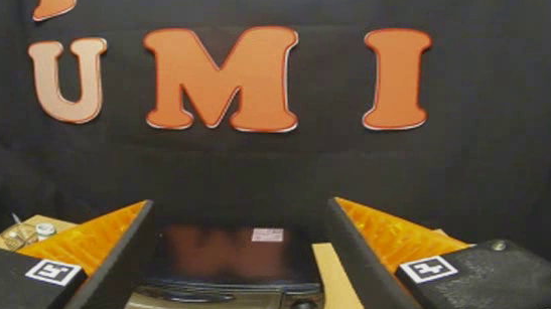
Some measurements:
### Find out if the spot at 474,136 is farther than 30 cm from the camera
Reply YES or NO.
YES.

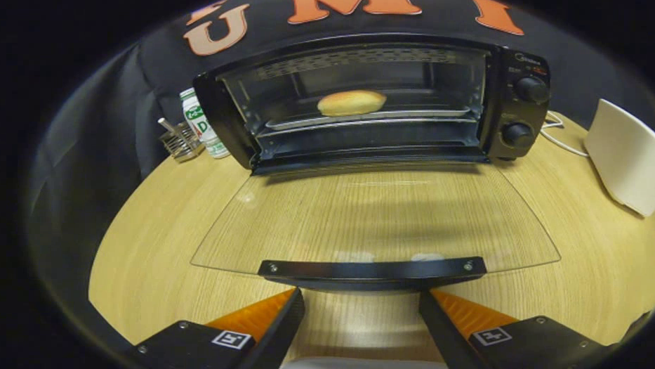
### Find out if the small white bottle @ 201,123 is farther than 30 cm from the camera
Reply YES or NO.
YES.

